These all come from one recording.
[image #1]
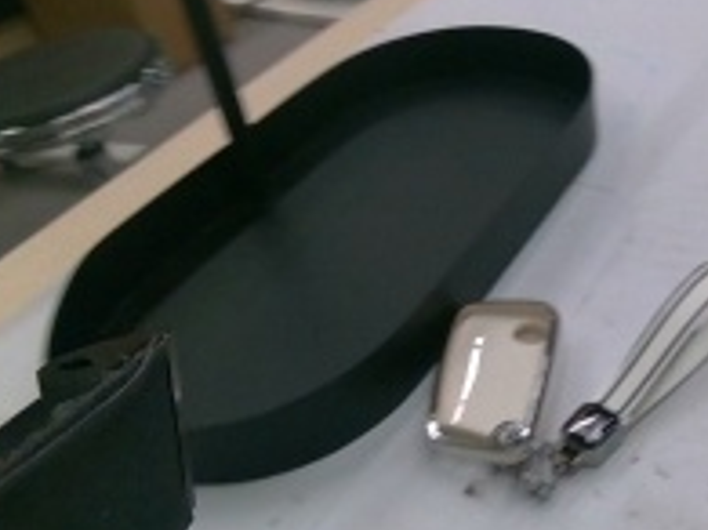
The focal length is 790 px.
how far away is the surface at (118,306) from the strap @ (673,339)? approximately 23.2 centimetres
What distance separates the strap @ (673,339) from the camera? approximately 24.6 centimetres
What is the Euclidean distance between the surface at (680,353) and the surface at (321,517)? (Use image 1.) approximately 12.9 centimetres
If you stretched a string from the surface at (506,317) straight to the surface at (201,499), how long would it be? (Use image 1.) approximately 12.0 centimetres
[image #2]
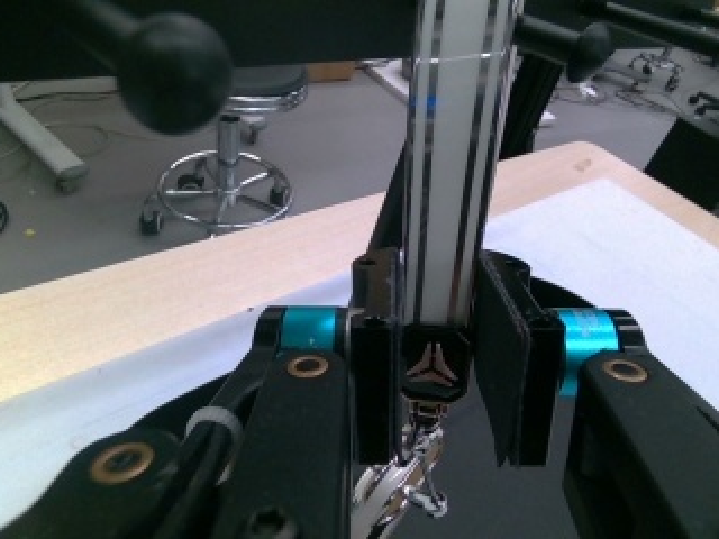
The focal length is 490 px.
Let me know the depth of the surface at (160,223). approximately 128.1 centimetres
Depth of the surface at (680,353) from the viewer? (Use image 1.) approximately 24.8 centimetres
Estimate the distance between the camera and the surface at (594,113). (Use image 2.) approximately 265.9 centimetres
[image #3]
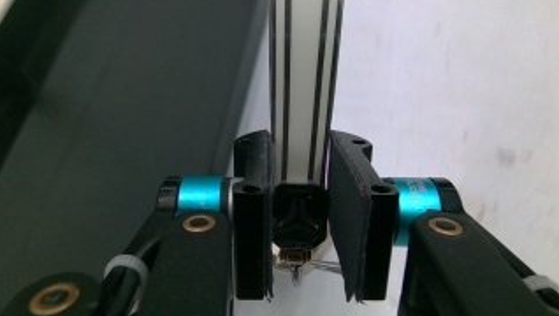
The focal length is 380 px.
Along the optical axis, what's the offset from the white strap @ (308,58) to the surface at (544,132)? approximately 12.4 centimetres
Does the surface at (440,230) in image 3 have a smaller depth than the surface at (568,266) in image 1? yep
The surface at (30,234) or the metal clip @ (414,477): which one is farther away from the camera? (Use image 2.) the surface at (30,234)
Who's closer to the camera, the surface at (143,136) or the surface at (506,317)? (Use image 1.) the surface at (506,317)
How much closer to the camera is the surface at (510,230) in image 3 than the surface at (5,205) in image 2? 108.8 centimetres
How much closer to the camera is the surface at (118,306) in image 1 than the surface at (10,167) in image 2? 102.5 centimetres
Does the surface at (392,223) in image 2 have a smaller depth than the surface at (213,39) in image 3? yep
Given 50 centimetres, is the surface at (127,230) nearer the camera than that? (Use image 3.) yep
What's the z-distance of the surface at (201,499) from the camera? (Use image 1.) approximately 26.9 centimetres
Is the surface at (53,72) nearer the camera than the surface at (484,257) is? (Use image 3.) nope
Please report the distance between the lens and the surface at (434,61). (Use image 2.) approximately 7.3 centimetres
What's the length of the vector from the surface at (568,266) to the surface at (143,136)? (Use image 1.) approximately 180.7 centimetres
